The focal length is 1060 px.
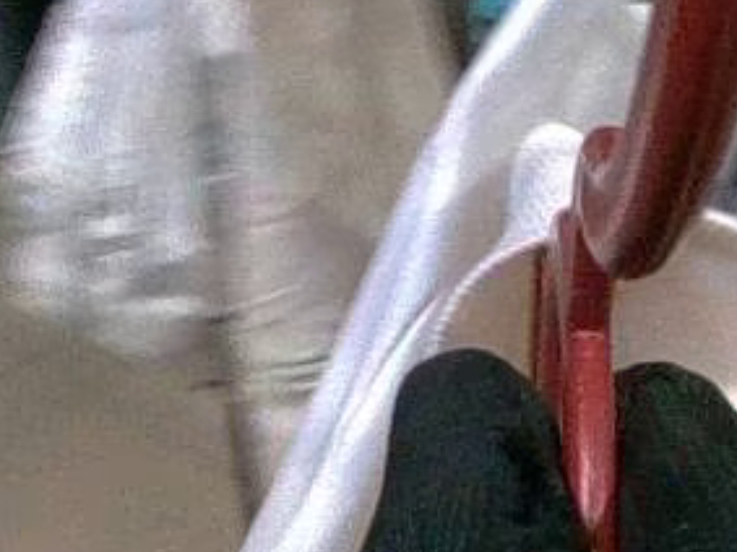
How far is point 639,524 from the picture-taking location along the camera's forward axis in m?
0.07

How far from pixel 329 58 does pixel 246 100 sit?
0.08 meters

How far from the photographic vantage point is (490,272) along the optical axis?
0.385ft

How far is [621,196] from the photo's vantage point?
0.07 m

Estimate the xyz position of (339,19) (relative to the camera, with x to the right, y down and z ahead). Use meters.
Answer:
(-0.012, -0.114, 0.477)

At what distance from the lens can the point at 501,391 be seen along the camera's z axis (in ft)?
0.26

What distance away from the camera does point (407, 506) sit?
70mm

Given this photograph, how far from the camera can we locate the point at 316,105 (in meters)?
0.45

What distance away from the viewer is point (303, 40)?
44.6cm

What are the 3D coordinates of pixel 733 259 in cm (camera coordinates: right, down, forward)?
(5.1, -0.2, 14.3)

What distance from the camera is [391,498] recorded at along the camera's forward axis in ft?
0.24

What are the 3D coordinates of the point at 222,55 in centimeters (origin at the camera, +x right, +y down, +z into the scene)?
(-5.2, -8.0, 39.6)

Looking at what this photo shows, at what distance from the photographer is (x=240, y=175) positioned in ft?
1.32
